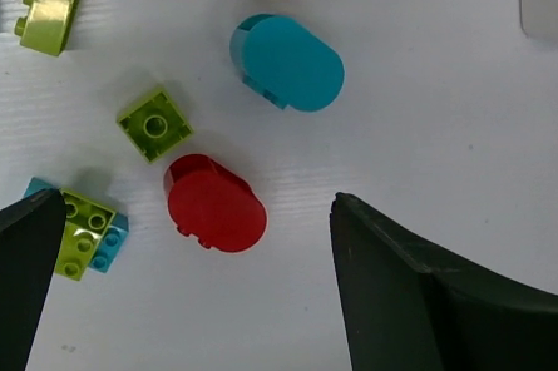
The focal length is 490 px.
Would moving the small green brick near (154, 123) leftward in the camera view bring it horizontally closer to the rounded blue brick near (291, 65)?
(A) no
(B) yes
(A)
If a printer prints this photo starting from its bottom edge, which of the small green brick near (154, 123) or the rounded red brick near (216, 206) gets printed first?
(A) the rounded red brick
(B) the small green brick
(A)
If the image were flipped top-to-bottom, would the small green brick near (154, 123) lie to the left or right of the rounded blue brick near (291, 65)?
(A) left
(B) right
(A)
Cropping in from just one edge, from which edge, bottom or top, would the rounded blue brick near (291, 65) survive longer than the small green brick near (154, 123)?
(A) bottom
(B) top
(A)
